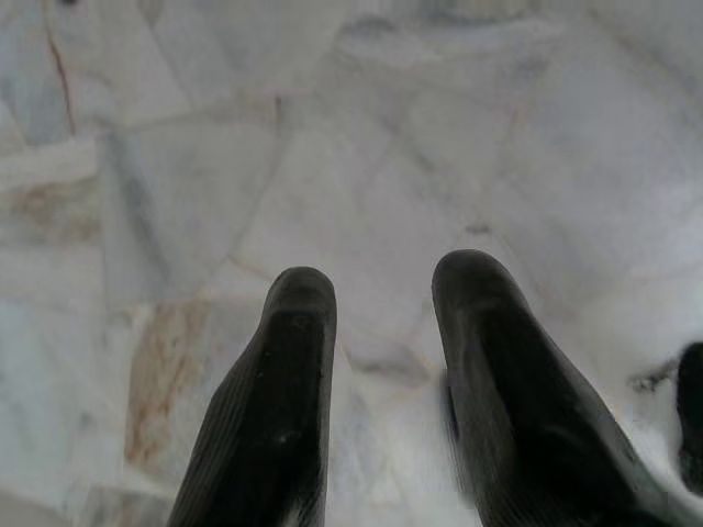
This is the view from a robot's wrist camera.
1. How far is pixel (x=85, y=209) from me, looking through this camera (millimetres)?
791 millimetres
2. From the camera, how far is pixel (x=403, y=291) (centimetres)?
65.0 centimetres
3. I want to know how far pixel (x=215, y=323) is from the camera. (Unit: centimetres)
70.7 centimetres
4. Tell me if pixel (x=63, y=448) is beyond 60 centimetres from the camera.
yep
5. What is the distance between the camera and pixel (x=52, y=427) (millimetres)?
776 millimetres
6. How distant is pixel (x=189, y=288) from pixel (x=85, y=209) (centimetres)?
26.1 centimetres
